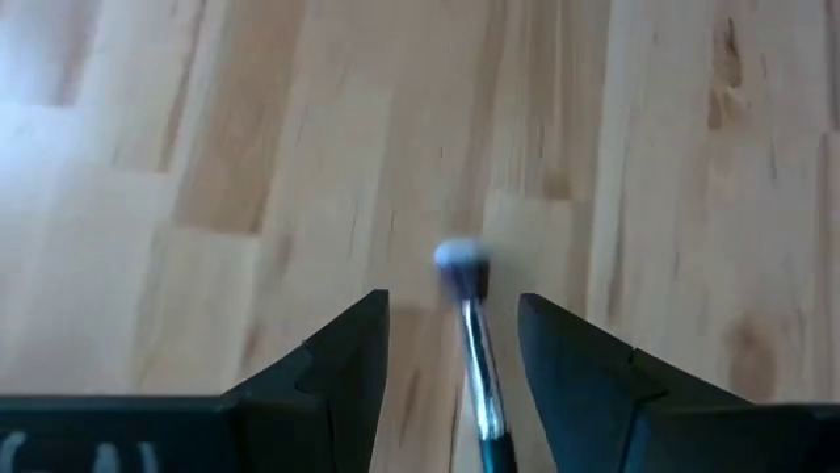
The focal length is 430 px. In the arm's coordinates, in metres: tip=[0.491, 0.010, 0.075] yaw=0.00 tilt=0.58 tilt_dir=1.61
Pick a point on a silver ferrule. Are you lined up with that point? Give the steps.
Silver ferrule: pixel (482, 375)
Where the gripper would land: (453, 324)
Offset right in the image ≈ 0.010 m
Offset up in the image ≈ -0.018 m
Image right, in the arm's axes = (cos(yaw), sin(yaw)) = (cos(0.00), sin(0.00)) = (1.000, 0.000)
Image up, in the arm's axes = (-sin(yaw), cos(yaw)) = (0.000, 1.000)
Move = offset right × image right + offset up × image up = 0.010 × (1.000, 0.000) + (-0.018) × (0.000, 1.000) = (0.010, -0.018) m
Target = tip + move = (0.491, 0.010) + (0.010, -0.018) = (0.501, -0.008) m
Length of the move = √(0.010² + (-0.018)²) = 0.021 m
Lined up (within 0.02 m)? 0.021 ≥ 0.02, so no
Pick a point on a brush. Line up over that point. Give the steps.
Brush: pixel (462, 256)
Where the gripper would land: (453, 324)
Offset right in the image ≈ 0.003 m
Offset up in the image ≈ 0.025 m
Image right, in the arm's axes = (cos(yaw), sin(yaw)) = (cos(0.00), sin(0.00)) = (1.000, 0.000)
Image up, in the arm's axes = (-sin(yaw), cos(yaw)) = (0.000, 1.000)
Move = offset right × image right + offset up × image up = 0.003 × (1.000, 0.000) + 0.025 × (0.000, 1.000) = (0.003, 0.025) m
Target = tip + move = (0.491, 0.010) + (0.003, 0.025) = (0.494, 0.035) m
Length of the move = √(0.003² + 0.025²) = 0.025 m
Already lined up (within 0.02 m)? 0.025 ≥ 0.02, so no
